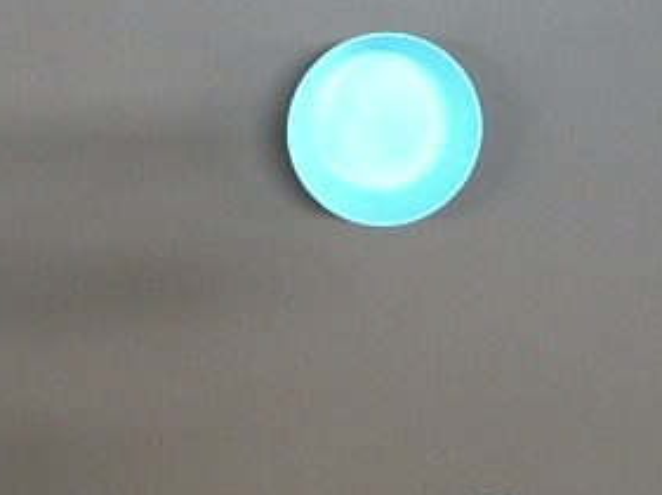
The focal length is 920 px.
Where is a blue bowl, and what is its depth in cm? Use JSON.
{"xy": [385, 111], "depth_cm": 59.6}
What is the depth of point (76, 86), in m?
0.607
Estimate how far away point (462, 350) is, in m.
0.634
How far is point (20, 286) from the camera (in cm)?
63.4
